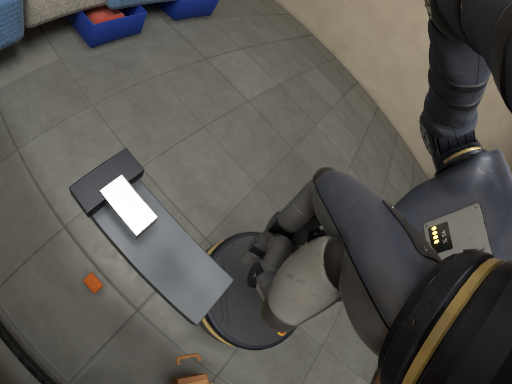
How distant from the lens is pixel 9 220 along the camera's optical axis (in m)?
0.751

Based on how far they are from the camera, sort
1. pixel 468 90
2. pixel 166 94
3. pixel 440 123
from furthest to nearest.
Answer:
1. pixel 166 94
2. pixel 440 123
3. pixel 468 90

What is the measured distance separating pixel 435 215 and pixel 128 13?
7.402ft

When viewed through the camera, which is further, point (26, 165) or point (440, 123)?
point (26, 165)

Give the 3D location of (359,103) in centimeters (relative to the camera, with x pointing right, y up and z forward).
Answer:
(137.2, 117.3, 302.6)

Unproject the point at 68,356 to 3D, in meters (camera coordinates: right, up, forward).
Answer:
(-0.787, -0.690, 0.694)

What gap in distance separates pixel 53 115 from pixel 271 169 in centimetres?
140.3

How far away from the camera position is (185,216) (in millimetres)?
1252

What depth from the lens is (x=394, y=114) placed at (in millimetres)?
3363

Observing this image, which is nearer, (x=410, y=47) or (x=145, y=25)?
(x=145, y=25)

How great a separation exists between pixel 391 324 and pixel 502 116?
427.6cm

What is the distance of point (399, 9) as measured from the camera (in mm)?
2391

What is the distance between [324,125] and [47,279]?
2.377m

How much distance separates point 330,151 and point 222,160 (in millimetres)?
1094

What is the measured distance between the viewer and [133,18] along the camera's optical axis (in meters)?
1.342

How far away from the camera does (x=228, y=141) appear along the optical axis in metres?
1.590

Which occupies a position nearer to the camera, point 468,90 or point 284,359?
point 468,90

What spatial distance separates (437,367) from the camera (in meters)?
0.038

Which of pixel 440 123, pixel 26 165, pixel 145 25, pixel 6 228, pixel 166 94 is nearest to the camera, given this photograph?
pixel 440 123

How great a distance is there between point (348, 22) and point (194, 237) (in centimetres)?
355.3

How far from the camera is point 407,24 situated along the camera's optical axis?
2462 mm

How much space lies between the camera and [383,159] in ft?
8.998

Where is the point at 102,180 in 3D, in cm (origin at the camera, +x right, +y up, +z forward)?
(-17.7, 1.3, 25.5)
